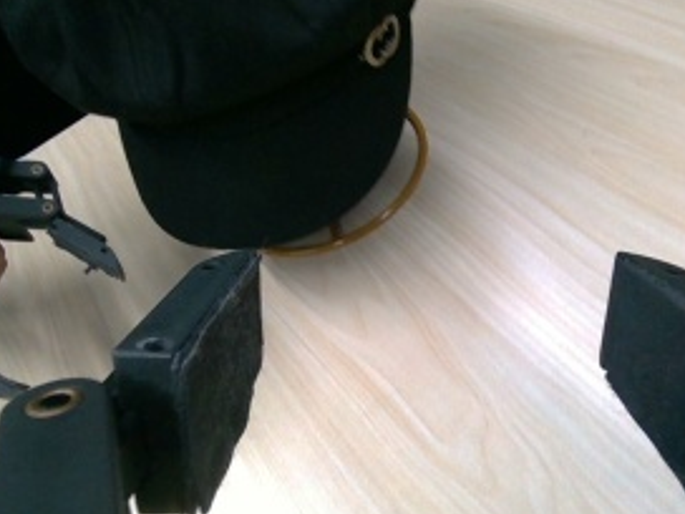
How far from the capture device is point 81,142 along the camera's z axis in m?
0.52

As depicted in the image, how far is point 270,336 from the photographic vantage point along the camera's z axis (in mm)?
330

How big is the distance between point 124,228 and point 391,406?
0.865 feet

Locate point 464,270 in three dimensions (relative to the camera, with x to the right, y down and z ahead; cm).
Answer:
(7.1, 0.8, 31.1)

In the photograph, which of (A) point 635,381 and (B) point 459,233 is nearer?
(A) point 635,381

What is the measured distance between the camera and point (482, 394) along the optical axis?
0.882ft

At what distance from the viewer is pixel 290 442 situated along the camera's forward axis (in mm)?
288

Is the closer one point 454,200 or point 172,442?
point 172,442

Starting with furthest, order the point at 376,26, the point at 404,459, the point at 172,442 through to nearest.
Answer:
the point at 404,459, the point at 376,26, the point at 172,442

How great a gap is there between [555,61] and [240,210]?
265 millimetres

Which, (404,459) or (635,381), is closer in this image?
(635,381)

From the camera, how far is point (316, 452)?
0.922 ft

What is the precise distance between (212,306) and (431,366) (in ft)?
0.73

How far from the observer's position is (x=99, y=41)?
0.22 m

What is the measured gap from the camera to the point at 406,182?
1.174ft

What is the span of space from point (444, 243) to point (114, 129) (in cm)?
34.7

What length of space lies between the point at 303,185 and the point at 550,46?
255mm

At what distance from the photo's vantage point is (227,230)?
270 millimetres

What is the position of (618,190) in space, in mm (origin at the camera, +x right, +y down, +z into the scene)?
(161, -39, 308)

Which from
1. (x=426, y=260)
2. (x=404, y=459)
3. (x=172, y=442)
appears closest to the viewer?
(x=172, y=442)

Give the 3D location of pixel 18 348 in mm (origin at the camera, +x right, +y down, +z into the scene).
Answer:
(-222, 63, 394)

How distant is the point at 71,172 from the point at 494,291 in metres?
0.39

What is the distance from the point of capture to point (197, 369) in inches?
2.85
